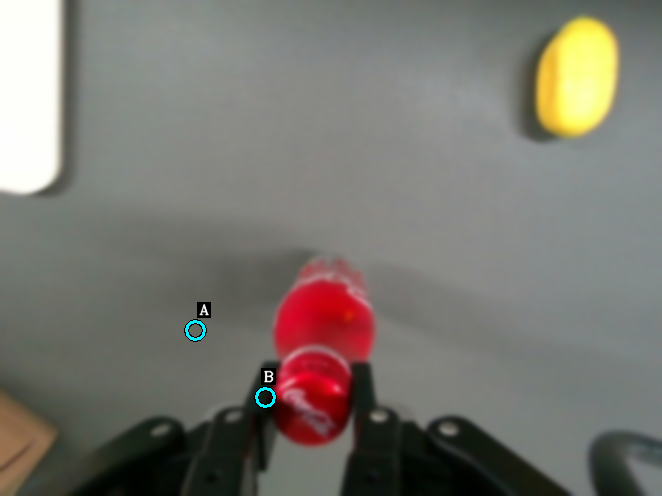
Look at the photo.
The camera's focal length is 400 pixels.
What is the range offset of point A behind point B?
11 inches, approximately.

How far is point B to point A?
I'd say 12 inches.

